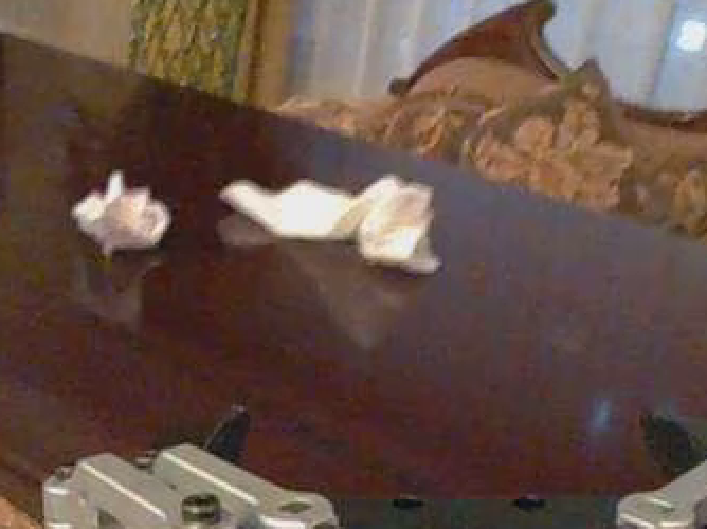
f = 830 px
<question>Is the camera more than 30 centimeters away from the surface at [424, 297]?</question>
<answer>yes</answer>
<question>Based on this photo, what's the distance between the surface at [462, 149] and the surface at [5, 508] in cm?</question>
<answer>roughly 142.8 centimeters</answer>
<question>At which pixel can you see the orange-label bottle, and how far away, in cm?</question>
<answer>I can't tell, because I don't see any orange-label bottle.</answer>
